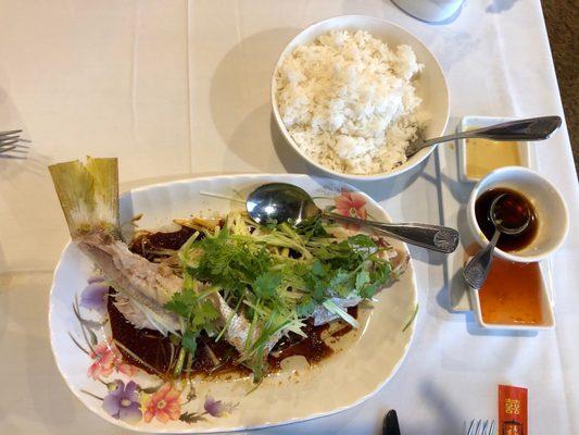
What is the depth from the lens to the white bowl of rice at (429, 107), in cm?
50.6
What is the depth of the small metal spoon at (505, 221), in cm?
47.2
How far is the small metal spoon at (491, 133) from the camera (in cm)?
48.7
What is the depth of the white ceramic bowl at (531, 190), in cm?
50.0
